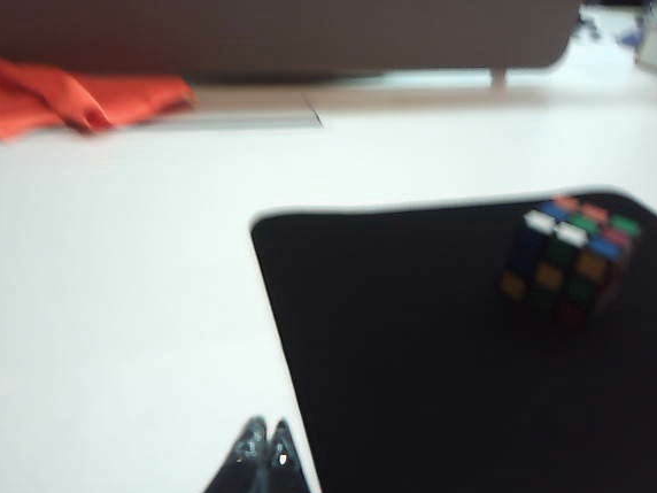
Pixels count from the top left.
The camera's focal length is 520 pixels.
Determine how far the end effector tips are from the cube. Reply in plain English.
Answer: The cube lies roughly 27.2 cm from the fingertips.
